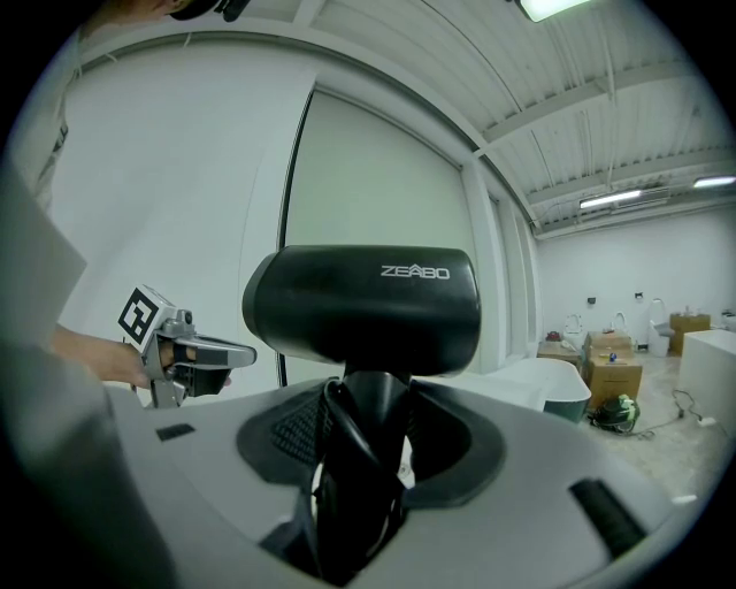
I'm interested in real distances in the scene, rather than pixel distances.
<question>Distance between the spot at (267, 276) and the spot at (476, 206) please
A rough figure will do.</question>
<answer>198 cm</answer>
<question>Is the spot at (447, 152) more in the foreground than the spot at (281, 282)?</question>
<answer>no</answer>
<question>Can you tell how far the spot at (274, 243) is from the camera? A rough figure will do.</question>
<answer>46 cm</answer>
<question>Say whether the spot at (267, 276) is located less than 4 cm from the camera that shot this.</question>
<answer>no</answer>
